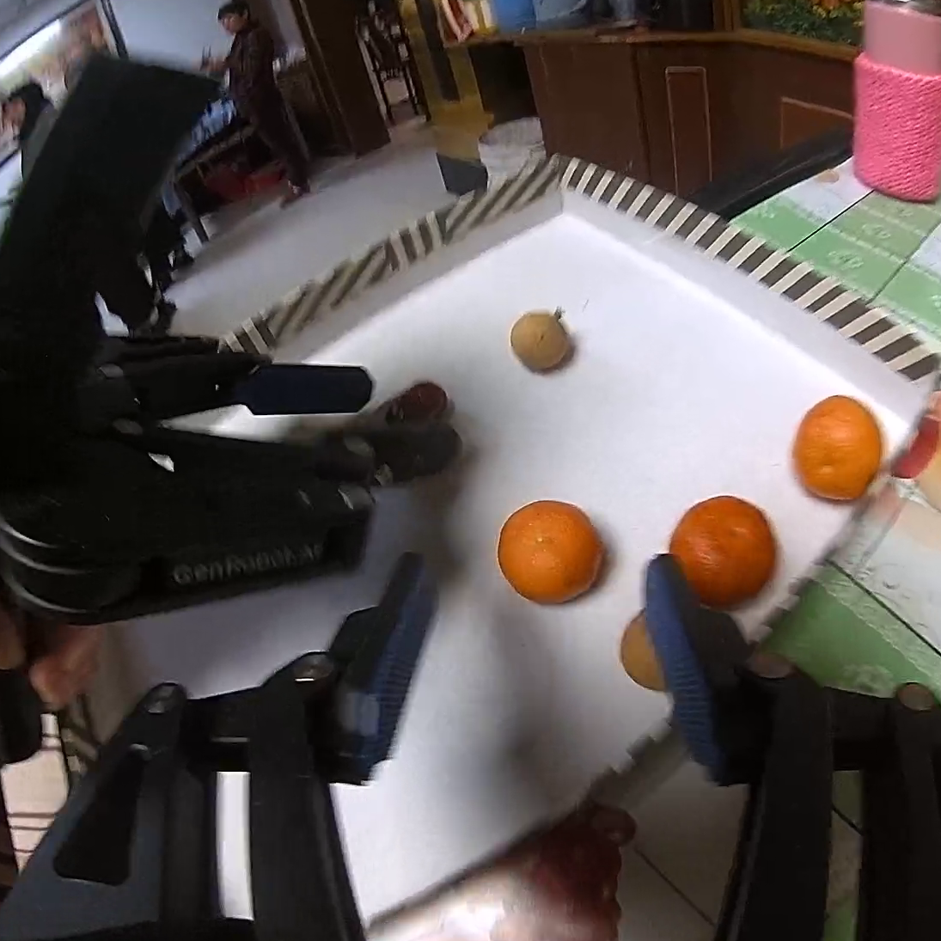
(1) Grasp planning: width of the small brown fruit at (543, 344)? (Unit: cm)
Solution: 2.2 cm
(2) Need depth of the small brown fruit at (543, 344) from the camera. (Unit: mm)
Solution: 205 mm
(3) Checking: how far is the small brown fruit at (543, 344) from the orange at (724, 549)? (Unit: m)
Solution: 0.108 m
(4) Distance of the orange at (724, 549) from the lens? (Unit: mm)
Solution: 134 mm
